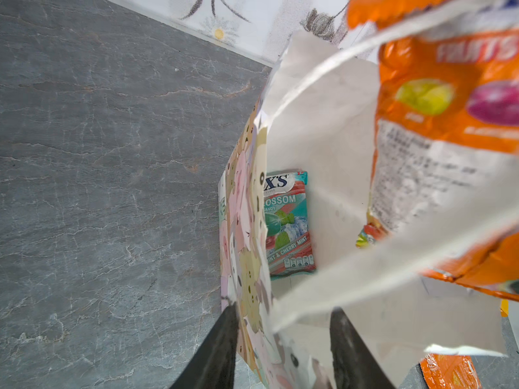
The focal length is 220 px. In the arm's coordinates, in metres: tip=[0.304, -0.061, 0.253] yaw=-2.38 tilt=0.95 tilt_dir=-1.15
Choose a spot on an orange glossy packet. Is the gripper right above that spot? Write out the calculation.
Orange glossy packet: pixel (512, 72)
Where the gripper would land: (271, 315)
Gap right in the image: about 0.022 m
Gap up in the image: about 0.055 m
Image right, in the arm's axes = (cos(yaw), sin(yaw)) = (cos(-2.38), sin(-2.38)) = (-0.724, -0.690)
Image up, in the arm's axes = (-sin(yaw), cos(yaw)) = (0.690, -0.724)
Move = gap right * image right + gap up * image up = 0.022 * (-0.724, -0.690) + 0.055 * (0.690, -0.724) = (0.022, -0.055) m
Target = tip + move = (0.304, -0.061) + (0.022, -0.055) = (0.326, -0.116) m
Distance to move = sqrt(0.022^2 + (-0.055)^2) = 0.059 m
Lined up (within 0.02 m)? 0.059 >= 0.02, so no
